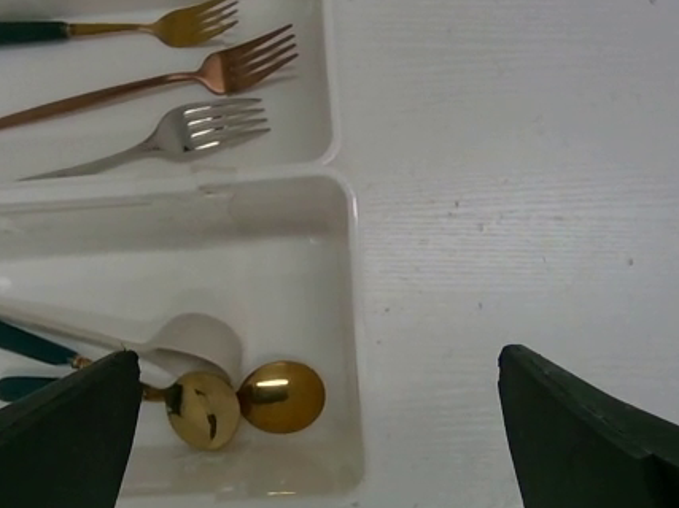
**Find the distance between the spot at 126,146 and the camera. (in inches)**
14.7 inches

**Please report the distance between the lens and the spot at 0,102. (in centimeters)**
38.1 centimeters

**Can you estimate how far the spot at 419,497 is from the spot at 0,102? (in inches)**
13.3 inches

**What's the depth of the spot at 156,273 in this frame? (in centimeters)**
36.1 centimeters

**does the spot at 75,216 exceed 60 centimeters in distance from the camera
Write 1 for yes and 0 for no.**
0

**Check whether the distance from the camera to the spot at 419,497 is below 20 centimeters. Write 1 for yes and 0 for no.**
0

